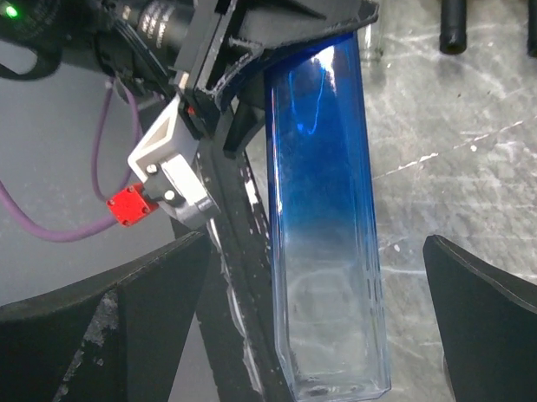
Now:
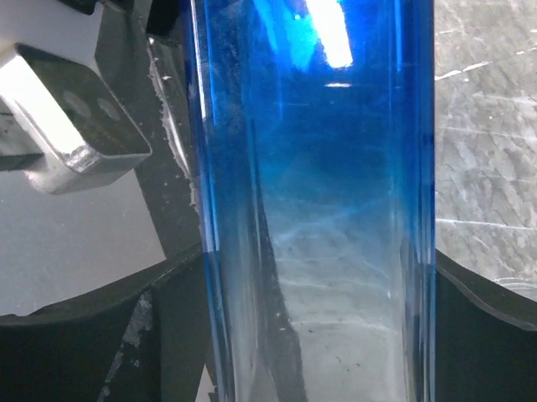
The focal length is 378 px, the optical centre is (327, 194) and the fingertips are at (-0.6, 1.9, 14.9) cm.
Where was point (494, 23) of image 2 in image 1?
[435, 130]
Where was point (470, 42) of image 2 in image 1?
[421, 142]
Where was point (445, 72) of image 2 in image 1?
[406, 163]
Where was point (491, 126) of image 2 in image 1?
[444, 197]
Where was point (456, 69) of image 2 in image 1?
[414, 161]
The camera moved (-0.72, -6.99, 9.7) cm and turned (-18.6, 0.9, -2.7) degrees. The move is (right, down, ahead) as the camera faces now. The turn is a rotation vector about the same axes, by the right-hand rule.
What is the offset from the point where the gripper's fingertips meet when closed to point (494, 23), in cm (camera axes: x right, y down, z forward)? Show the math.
Same point in image 1: (435, 130)
Lens distortion: small
With the camera's turn undone = (435, 130) rotated by (18.6, -0.9, 2.7) degrees = (447, -2)
Shift in x = 447 - 494 = -47 px
Pixels from centre = 447 - 327 = 120 px
Depth = (focal length * move right - pixels from centre * move ahead) / shift = (378 * (-0.72) - 120 * 9.7) / (-47) = (-272.16 - 1164) / (-47) = -1436.16 / (-47) = 30.6 cm
Right of the camera: about 13.7 cm
Down from the camera: about -14.0 cm
Offset = (right, down, depth) - fingertips = (13.7, -14.0, 30.6) - (-0.6, 1.9, 14.9) = (14.3, -15.9, 15.7) cm
Between the fingers? no
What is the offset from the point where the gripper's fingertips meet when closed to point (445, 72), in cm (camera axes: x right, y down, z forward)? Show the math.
Same point in image 1: (406, 163)
Lens distortion: small
With the camera's turn undone = (406, 163) rotated by (18.6, -0.9, 2.7) degrees = (411, 36)
Shift in y = 36 - 72 = -36 px
Pixels from centre = 36 - 194 = -158 px
Depth = (focal length * move down - pixels from centre * move ahead) / shift = (378 * (-6.99) - (-158) * 9.7) / (-36) = (-2642.22 - (-1532.6)) / (-36) = -1109.62 / (-36) = 30.8 cm
Right of the camera: about 9.7 cm
Down from the camera: about -10.1 cm
Offset = (right, down, depth) - fingertips = (9.7, -10.1, 30.8) - (-0.6, 1.9, 14.9) = (10.3, -12.0, 15.9) cm
Between the fingers? no
